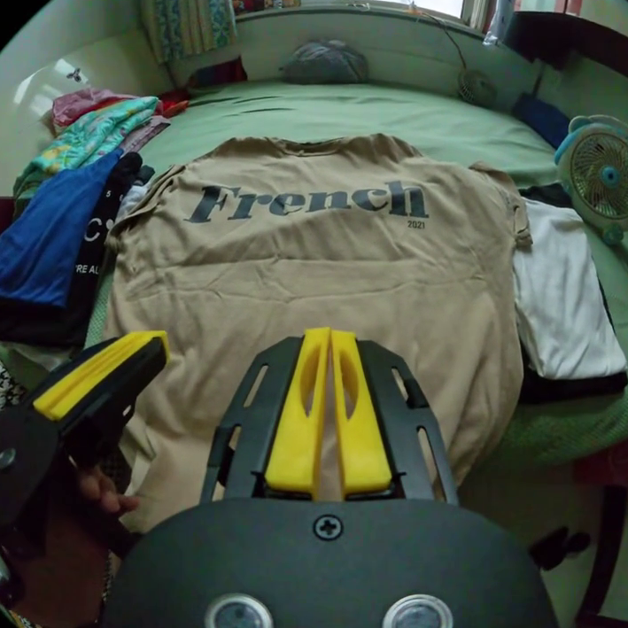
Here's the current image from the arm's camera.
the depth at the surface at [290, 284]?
30.6 centimetres.
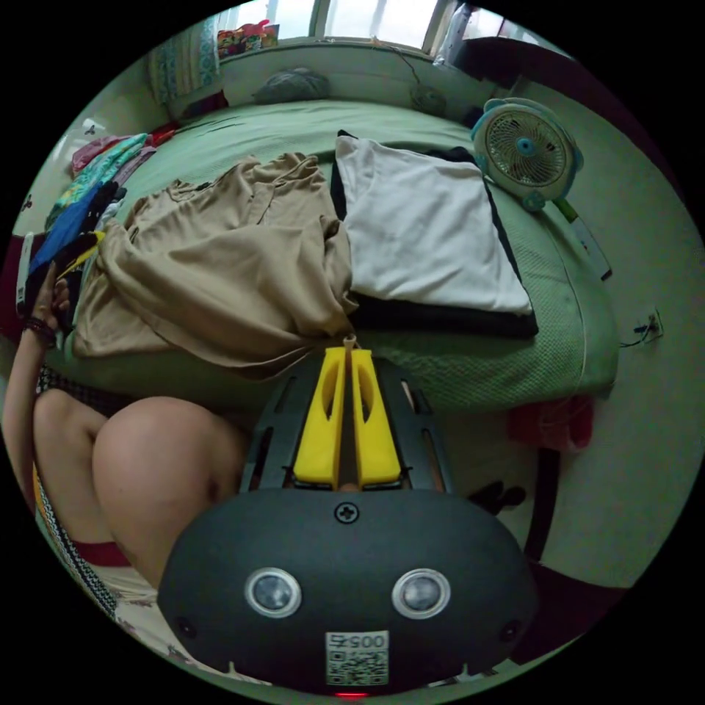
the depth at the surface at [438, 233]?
21.2 centimetres.
